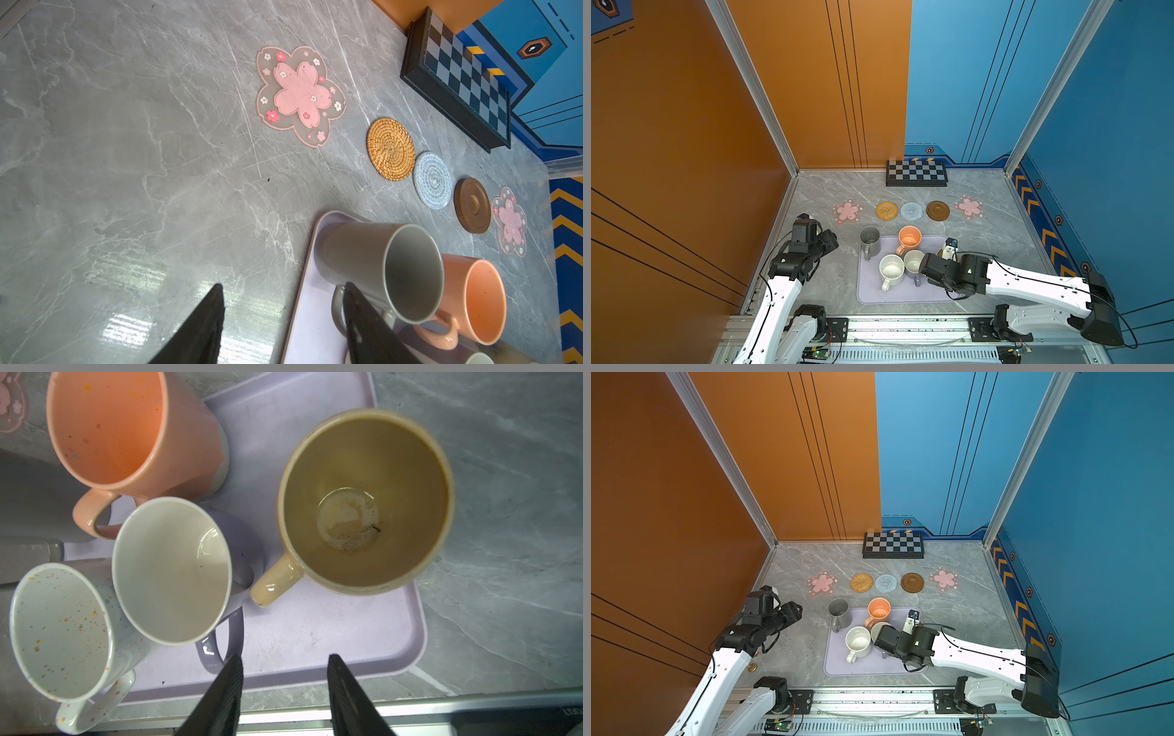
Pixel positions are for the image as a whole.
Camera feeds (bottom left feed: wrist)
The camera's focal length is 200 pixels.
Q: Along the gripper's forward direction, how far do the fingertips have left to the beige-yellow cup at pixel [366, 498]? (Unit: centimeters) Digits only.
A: 11.5
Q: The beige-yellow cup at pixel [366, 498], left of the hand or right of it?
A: right
